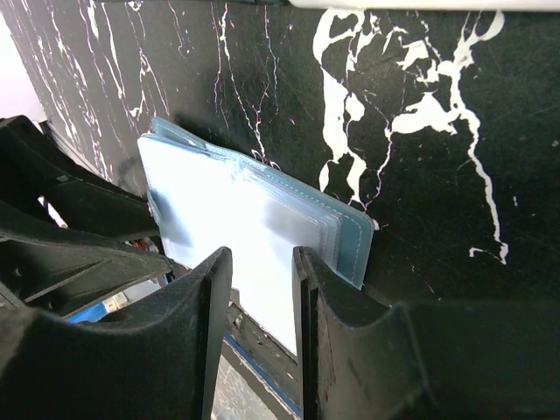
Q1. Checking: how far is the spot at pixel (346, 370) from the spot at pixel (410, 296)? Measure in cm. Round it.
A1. Roughly 8cm in a straight line.

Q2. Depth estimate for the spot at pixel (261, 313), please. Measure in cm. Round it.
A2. Looks like 21cm.

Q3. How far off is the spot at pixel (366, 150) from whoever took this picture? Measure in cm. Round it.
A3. I'd say 12cm.

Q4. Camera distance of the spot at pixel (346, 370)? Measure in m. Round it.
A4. The depth is 0.06m.

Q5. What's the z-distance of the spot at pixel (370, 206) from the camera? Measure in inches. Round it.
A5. Depth: 5in.

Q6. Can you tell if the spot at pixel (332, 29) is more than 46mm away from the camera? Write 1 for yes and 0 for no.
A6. 1

